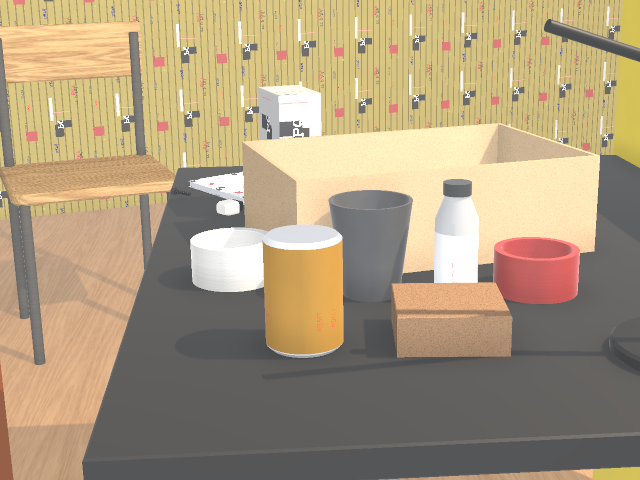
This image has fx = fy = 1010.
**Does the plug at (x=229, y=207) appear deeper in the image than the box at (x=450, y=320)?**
Yes

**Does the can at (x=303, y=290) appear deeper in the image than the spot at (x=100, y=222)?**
No

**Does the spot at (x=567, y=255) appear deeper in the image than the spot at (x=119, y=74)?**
No

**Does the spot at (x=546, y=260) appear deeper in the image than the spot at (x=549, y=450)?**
Yes

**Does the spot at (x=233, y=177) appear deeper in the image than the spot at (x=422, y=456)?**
Yes

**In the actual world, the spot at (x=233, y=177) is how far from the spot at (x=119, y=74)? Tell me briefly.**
Just about 1411 mm.

